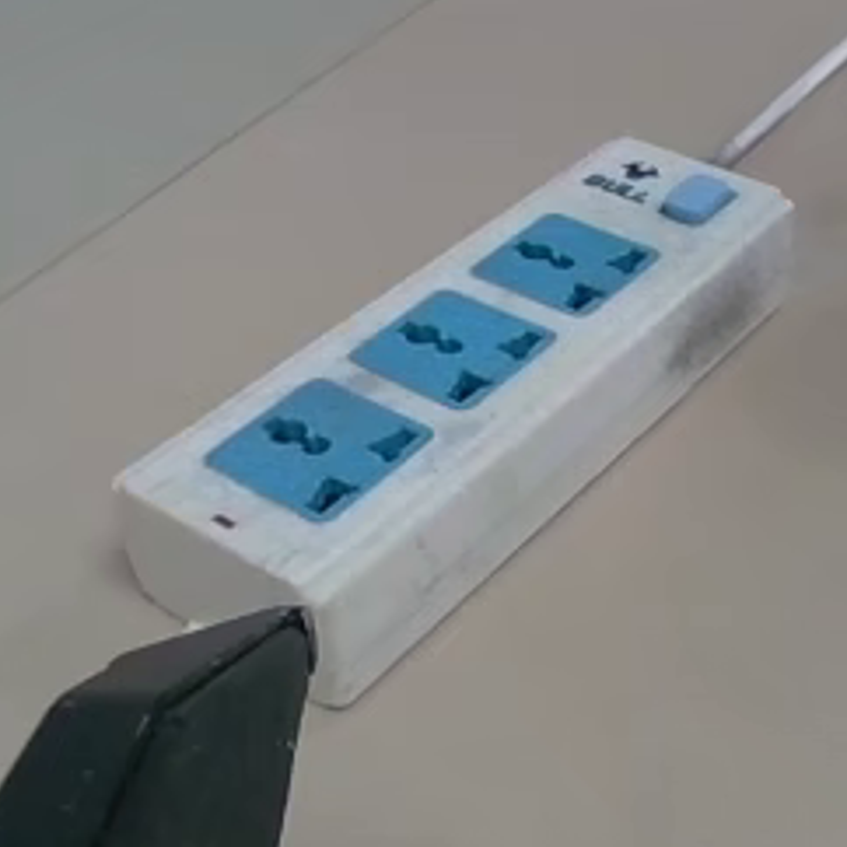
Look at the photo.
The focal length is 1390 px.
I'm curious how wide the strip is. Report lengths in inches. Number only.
2.5
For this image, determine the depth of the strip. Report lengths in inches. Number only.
11.0
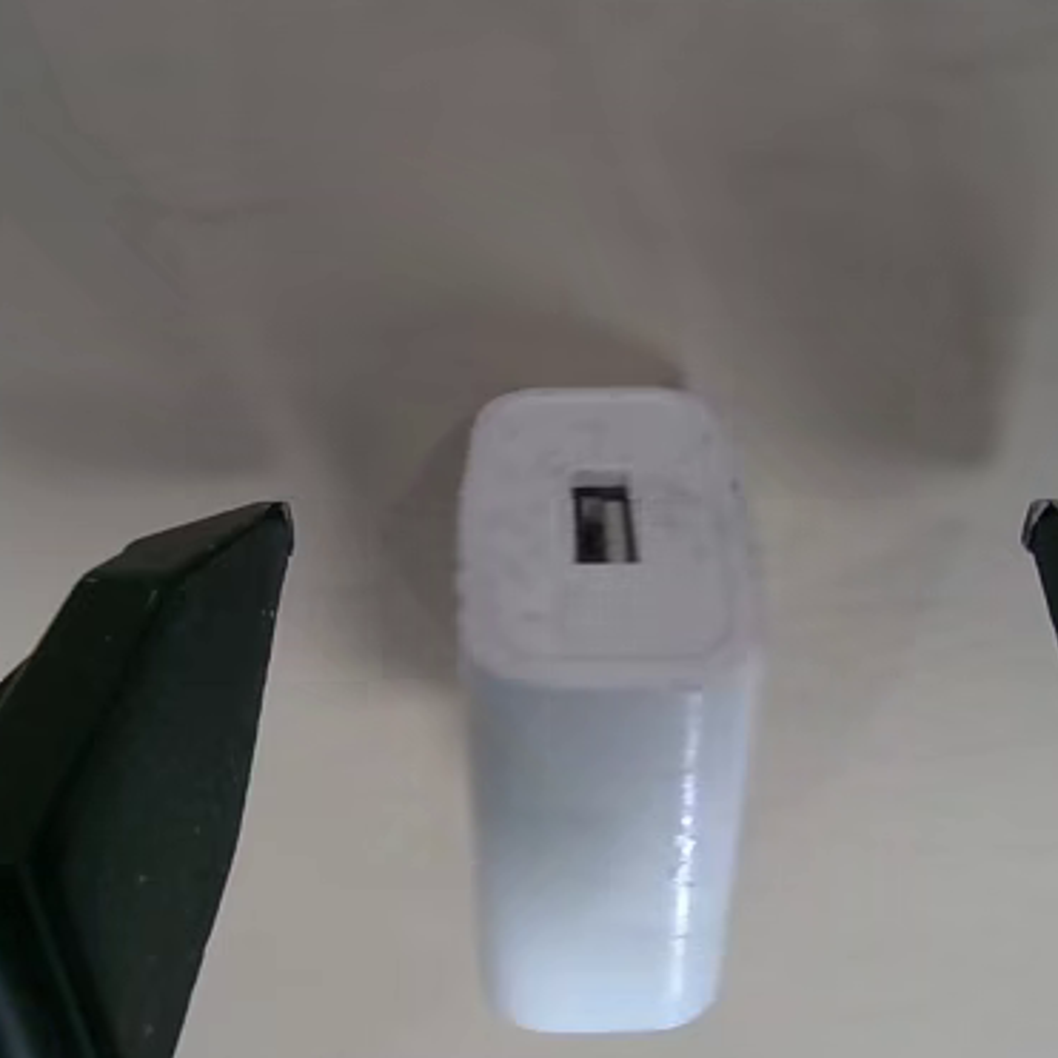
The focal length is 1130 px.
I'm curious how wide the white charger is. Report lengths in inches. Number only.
0.9
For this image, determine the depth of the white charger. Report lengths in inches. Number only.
3.2
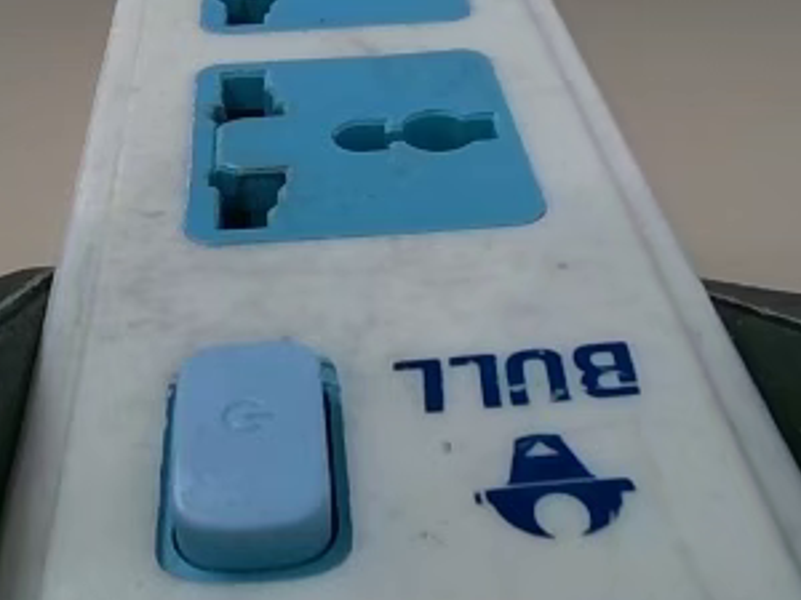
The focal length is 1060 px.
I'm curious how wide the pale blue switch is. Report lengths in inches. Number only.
0.4
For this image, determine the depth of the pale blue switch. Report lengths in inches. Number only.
2.6
